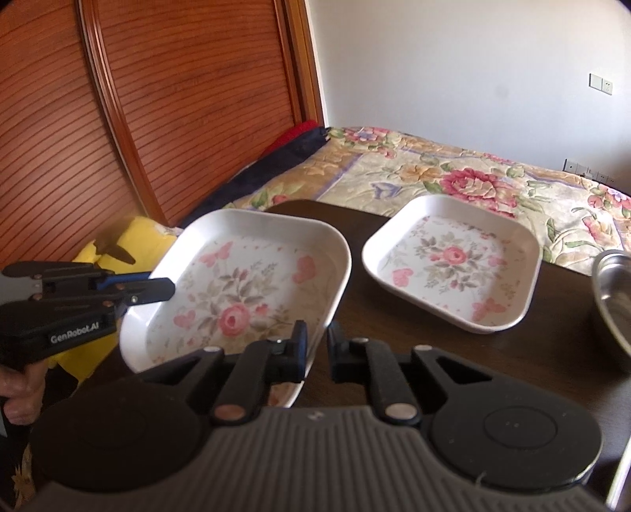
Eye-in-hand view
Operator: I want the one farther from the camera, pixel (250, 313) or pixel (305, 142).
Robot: Pixel (305, 142), it's more distant.
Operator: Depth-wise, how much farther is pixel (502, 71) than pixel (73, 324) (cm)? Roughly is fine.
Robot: Estimated 105 cm.
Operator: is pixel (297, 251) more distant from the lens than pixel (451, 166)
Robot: No.
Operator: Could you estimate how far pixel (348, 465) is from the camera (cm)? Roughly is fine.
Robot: That's 4 cm.
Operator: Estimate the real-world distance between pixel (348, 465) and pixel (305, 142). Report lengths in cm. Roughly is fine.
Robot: Approximately 108 cm.
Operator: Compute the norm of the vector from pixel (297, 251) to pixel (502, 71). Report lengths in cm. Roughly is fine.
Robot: Roughly 180 cm in a straight line.
